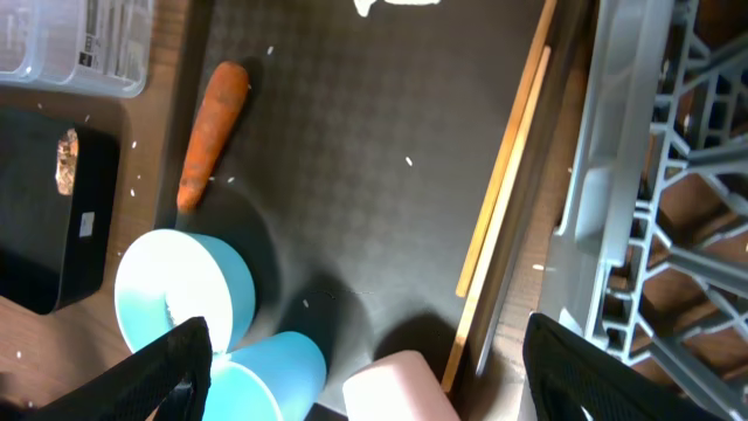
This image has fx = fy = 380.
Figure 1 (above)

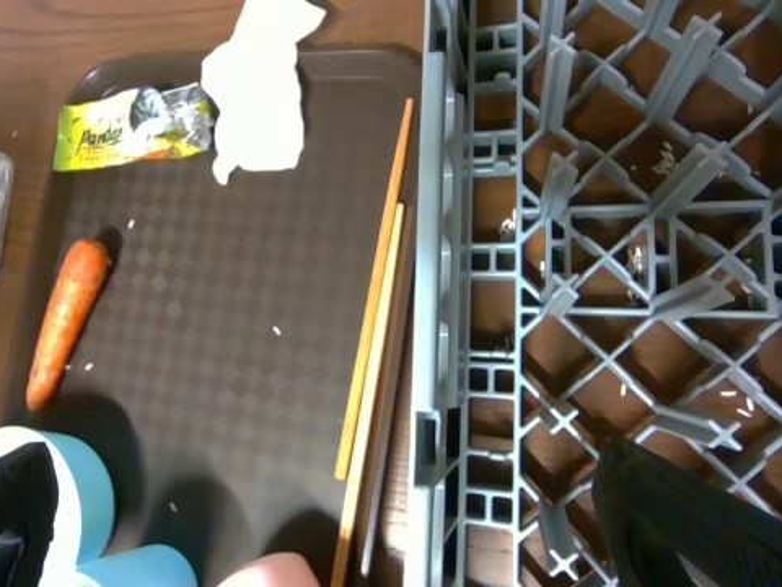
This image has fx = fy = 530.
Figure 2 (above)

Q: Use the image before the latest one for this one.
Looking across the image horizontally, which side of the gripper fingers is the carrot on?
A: left
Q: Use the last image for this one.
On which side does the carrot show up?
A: left
